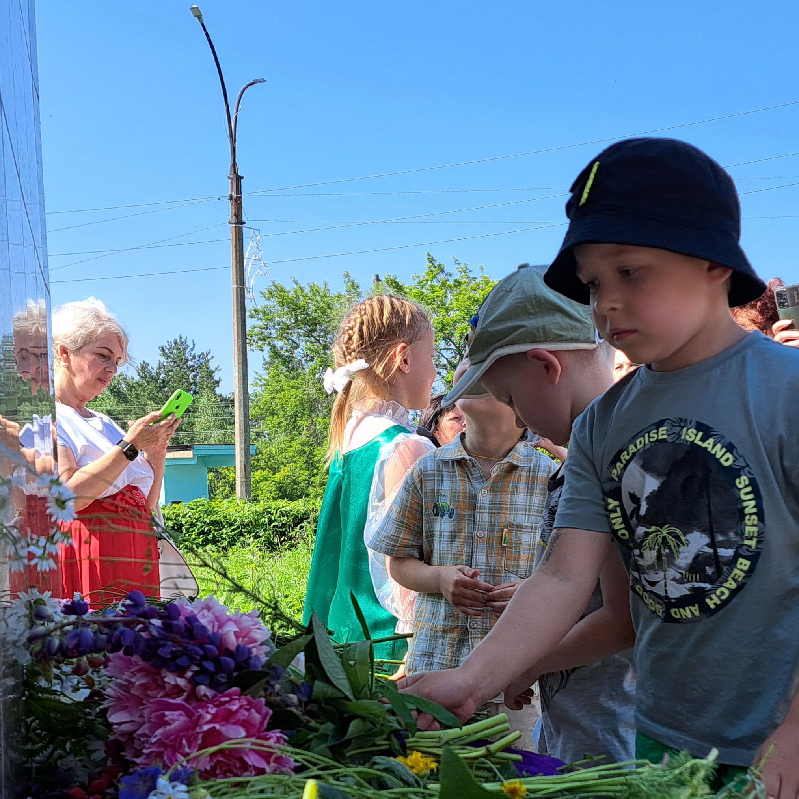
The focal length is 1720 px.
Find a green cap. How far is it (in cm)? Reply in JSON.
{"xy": [522, 325], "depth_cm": 211.9}
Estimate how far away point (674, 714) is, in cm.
184.5
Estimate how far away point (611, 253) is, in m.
1.764
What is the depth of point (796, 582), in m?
1.770
